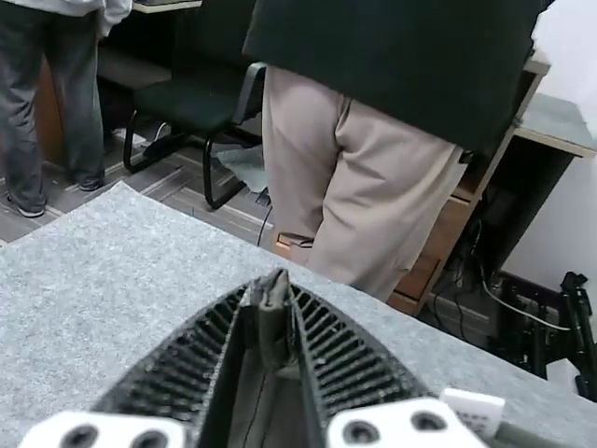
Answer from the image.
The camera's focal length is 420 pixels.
Do you think the point at x=355, y=18 or the point at x=99, y=25 is closer to the camera?

the point at x=355, y=18

What distance is the point at x=323, y=392 from the camera at?

86 mm

Could you estimate how much farther the point at x=138, y=182 is from the camera than the point at x=442, y=301?

456 mm

In this photo, does the point at x=266, y=37 lie less than 200 mm from the point the shot was taken from?

no

Where along the depth axis is the point at x=140, y=218, counting from the camera?

674 mm

